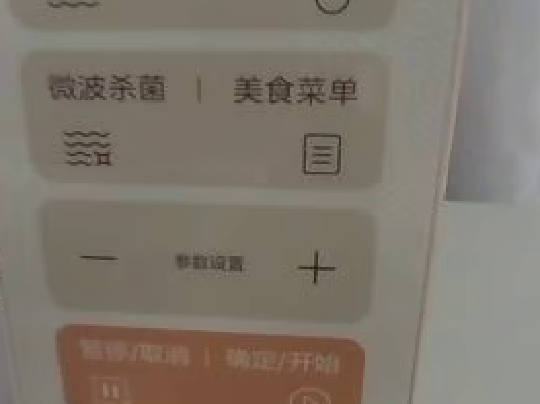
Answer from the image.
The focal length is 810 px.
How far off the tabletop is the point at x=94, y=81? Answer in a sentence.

It's 147 millimetres up.

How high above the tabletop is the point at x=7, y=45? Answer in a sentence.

Its height is 153 millimetres.

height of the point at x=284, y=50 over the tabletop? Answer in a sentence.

It's 153 millimetres up.

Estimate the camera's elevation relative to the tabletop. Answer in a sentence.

The camera is at 190 millimetres.

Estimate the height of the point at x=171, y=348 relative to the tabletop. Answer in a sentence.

It's 96 millimetres up.

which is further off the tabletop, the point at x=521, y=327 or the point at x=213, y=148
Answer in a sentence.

It's the point at x=213, y=148.

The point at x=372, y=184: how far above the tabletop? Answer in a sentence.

It's 132 millimetres up.

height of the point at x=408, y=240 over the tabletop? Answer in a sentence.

Its height is 121 millimetres.

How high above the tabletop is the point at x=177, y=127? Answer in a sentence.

It's 140 millimetres up.

